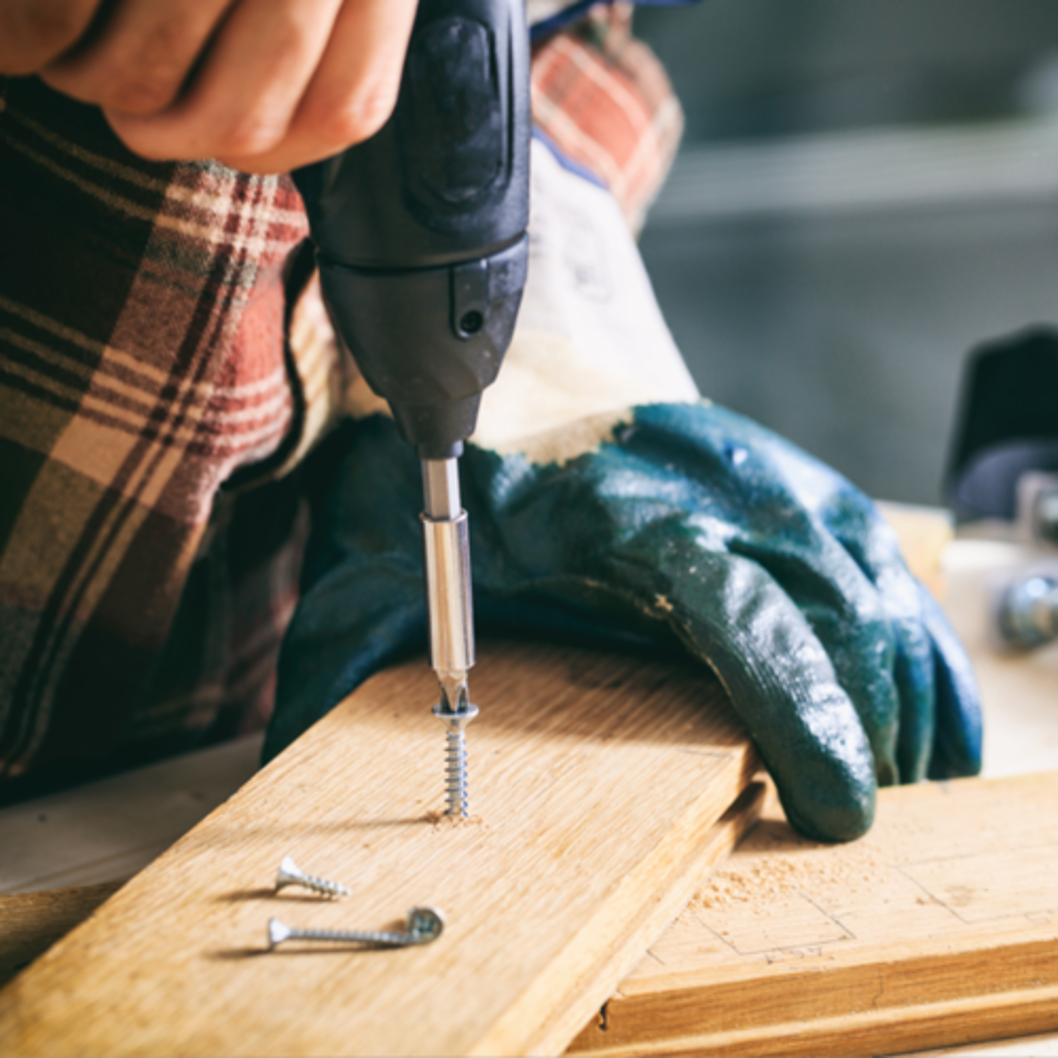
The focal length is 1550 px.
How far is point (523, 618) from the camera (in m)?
0.426
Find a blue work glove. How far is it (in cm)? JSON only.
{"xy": [661, 576], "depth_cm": 38.6}
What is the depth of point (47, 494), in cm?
39.9
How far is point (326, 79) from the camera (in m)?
0.279
